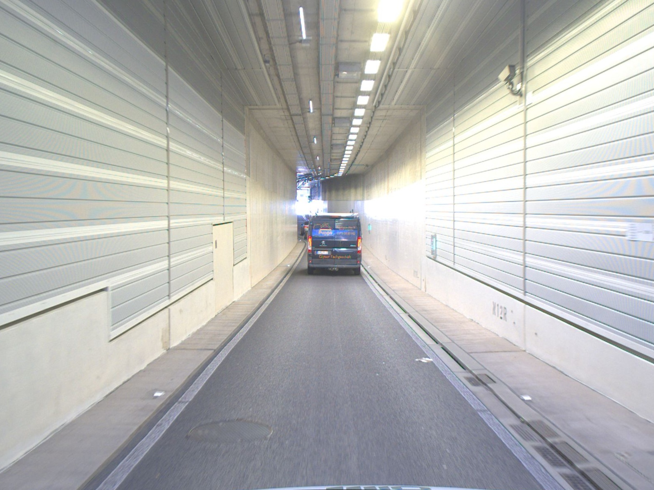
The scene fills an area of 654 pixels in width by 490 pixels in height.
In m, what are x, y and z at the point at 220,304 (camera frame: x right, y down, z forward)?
(-2.11, 1.12, 13.17)

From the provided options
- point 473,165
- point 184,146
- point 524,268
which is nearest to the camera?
point 524,268

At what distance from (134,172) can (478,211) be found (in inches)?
261

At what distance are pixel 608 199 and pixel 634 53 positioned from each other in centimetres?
133

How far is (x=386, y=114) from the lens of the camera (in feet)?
63.4

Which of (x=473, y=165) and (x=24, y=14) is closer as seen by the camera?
(x=24, y=14)

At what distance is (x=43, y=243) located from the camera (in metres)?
4.88

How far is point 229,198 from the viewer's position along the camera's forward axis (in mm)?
14411

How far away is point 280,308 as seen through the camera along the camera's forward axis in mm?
14588

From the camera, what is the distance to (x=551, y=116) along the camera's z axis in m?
7.97

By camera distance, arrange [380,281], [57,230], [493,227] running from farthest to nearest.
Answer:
1. [380,281]
2. [493,227]
3. [57,230]

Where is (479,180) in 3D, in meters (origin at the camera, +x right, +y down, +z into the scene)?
(2.72, -1.10, 11.67)

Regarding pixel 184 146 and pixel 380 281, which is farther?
pixel 380 281

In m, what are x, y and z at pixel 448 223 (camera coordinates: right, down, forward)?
(2.73, -0.46, 14.74)

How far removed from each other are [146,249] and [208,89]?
5032 millimetres

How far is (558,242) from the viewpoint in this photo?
7742mm

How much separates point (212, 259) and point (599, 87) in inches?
301

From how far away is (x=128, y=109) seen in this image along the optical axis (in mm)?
7009

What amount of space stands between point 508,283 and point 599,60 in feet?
13.4

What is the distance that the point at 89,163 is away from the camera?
19.5 feet

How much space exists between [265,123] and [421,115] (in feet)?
16.8

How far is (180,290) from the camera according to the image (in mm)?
9559
